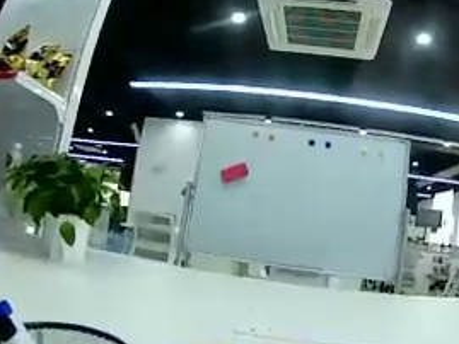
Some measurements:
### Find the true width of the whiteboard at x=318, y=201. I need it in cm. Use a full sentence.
The width across the whiteboard at x=318, y=201 works out to 58.2 centimetres.

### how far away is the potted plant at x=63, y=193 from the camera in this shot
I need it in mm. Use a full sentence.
The potted plant at x=63, y=193 sits 866 millimetres from the camera.

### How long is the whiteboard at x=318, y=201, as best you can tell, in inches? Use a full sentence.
End to end, the whiteboard at x=318, y=201 spans about 34.1 inches.

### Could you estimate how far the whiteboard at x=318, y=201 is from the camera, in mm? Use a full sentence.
Along the camera's viewing axis, the whiteboard at x=318, y=201 is 1443 millimetres out.

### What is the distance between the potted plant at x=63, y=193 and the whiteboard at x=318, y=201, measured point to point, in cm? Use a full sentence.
The potted plant at x=63, y=193 and the whiteboard at x=318, y=201 are 95.4 centimetres apart.

